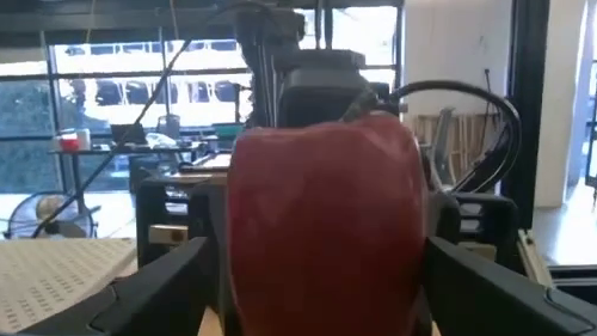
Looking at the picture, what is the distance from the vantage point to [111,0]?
155.42 inches

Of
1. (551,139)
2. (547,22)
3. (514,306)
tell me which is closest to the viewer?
(514,306)

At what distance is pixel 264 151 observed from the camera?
0.104 m

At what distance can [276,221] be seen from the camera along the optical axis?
98 millimetres

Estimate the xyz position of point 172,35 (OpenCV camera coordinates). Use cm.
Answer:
(-130.2, -136.4, 401.0)

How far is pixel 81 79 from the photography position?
13.261 ft

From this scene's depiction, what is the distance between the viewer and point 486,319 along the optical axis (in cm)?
7.7

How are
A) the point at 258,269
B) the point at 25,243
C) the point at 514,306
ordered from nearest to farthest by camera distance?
the point at 514,306, the point at 258,269, the point at 25,243

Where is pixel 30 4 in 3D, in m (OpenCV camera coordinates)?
(-2.742, -1.672, 3.917)

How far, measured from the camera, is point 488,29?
4.071 metres

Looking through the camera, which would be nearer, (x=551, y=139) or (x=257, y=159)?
(x=257, y=159)

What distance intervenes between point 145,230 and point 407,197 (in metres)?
0.149

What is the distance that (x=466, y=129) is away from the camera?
4087mm

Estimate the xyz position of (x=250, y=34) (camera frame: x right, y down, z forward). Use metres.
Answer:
(-0.051, -0.141, 0.413)

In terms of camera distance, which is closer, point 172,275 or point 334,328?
point 172,275

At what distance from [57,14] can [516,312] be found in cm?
488.5

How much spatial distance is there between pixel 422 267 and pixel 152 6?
4.477 m

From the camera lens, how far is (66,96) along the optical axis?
159.46 inches

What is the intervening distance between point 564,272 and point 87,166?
4250 millimetres

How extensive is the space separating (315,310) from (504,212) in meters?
0.136

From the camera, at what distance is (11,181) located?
161.81 inches

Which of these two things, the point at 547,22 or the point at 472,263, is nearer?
the point at 472,263
